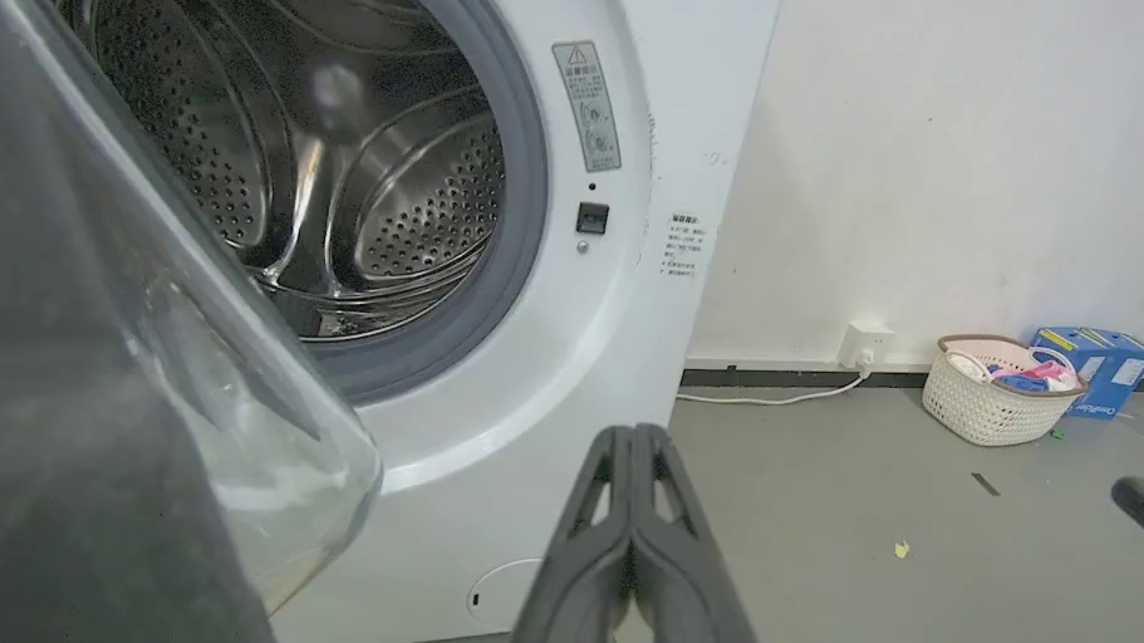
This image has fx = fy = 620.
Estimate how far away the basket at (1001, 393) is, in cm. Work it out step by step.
True size ≈ 27.9 cm
Endpoints: (930, 375), (1066, 410)
Apparent size = √((1066 - 930)² + (410 - 375)²) = 140 px
Depth = focal length · true size / apparent size = 620 · 27.9 / 140 = 123.6 cm
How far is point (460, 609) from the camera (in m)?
0.615
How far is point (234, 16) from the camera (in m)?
0.583
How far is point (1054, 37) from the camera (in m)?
1.001
